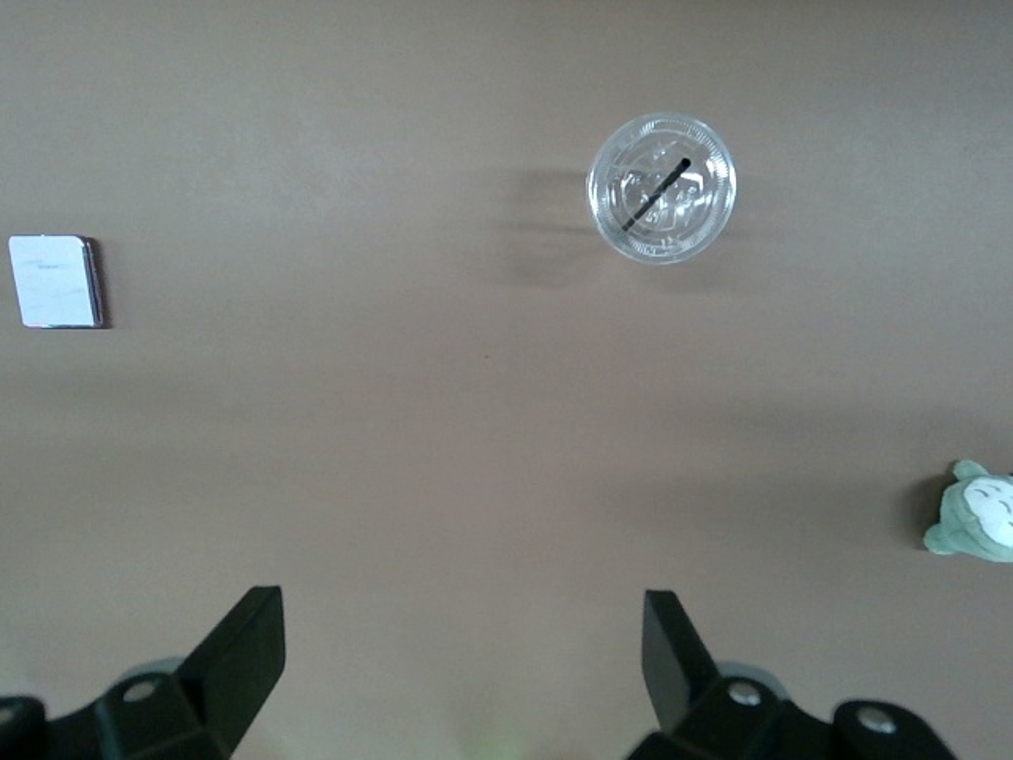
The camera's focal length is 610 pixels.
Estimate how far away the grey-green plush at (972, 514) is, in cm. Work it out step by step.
Physical span ≈ 8.6 cm
Opposite edges: (967, 555), (979, 464)
Apparent span = sqrt((979 - 967)^2 + (555 - 464)^2) = 92 px
Depth = focal length * physical span / apparent span = 610 * 8.6 / 92 = 57.0 cm
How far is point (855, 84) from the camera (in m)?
0.519
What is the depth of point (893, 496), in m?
0.594
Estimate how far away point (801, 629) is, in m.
0.629
